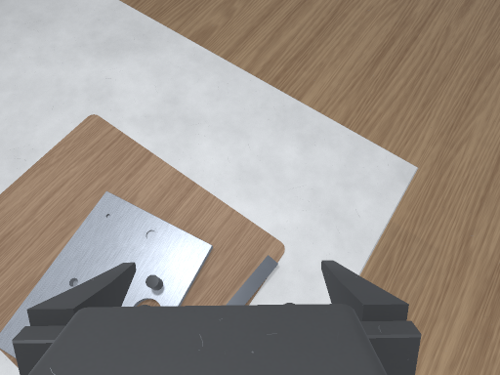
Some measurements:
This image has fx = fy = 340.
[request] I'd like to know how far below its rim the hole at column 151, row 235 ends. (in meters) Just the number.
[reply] 0.004
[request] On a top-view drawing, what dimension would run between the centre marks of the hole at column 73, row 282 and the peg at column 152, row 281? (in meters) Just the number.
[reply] 0.096
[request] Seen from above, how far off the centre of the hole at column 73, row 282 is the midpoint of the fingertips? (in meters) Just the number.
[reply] 0.189
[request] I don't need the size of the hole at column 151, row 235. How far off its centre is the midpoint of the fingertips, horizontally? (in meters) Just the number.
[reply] 0.136
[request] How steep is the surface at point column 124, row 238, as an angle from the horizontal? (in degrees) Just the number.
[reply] 0
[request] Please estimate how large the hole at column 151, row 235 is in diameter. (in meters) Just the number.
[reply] 0.013
